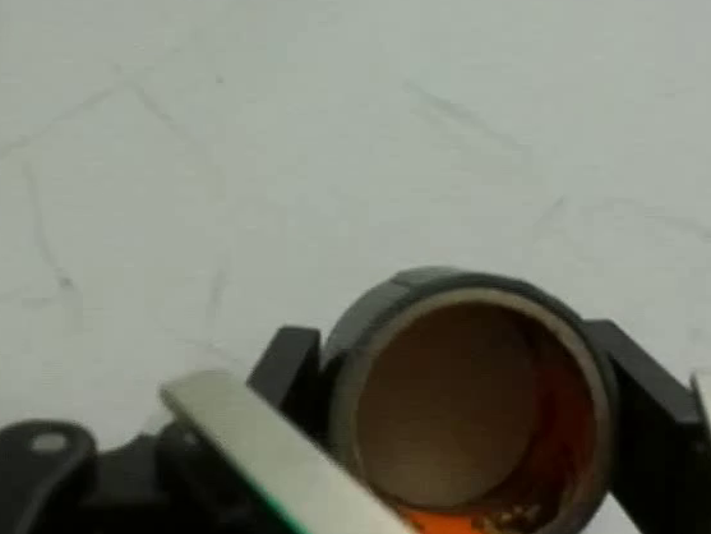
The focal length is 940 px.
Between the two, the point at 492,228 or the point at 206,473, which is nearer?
the point at 206,473

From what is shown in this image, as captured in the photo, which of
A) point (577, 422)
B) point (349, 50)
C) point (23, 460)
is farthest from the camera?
point (349, 50)

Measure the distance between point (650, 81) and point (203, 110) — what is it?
0.082m

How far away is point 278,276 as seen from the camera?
0.549 feet

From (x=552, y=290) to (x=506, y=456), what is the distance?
0.033 metres

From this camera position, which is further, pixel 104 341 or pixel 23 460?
pixel 104 341

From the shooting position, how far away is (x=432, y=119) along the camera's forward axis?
0.558 ft

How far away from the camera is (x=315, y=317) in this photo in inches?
6.64

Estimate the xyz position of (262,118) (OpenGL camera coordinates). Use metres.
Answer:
(-0.017, 0.027, -0.165)

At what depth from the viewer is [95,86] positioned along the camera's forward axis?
0.526ft

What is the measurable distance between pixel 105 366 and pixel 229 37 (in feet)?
0.204

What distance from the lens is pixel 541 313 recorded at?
140mm

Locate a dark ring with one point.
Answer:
(558,428)

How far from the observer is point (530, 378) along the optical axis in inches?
6.32

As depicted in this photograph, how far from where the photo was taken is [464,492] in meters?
0.162

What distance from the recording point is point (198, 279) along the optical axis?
16.5cm

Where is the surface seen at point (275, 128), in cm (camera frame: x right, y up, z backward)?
(-1.5, 2.5, -16.6)

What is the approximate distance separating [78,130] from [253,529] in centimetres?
9.0
